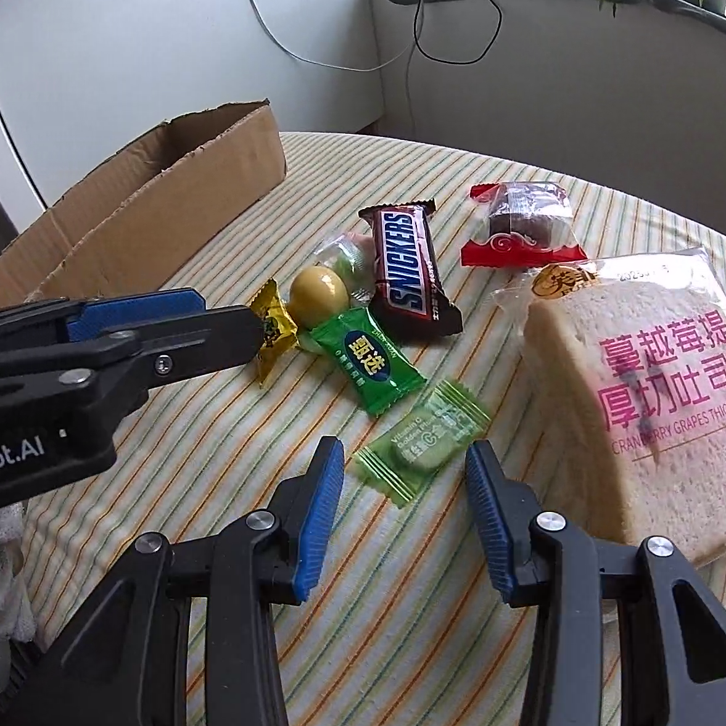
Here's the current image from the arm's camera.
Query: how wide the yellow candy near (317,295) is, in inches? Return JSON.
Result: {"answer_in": 1.1}
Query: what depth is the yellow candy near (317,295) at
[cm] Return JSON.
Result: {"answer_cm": 15.8}
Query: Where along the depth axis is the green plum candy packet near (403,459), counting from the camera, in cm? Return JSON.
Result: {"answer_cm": 12.3}
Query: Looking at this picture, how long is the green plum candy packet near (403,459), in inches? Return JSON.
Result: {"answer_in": 1.8}
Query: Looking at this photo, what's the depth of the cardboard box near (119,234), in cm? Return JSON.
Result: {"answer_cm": 15.1}
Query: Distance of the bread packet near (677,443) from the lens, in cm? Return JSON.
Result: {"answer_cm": 8.3}
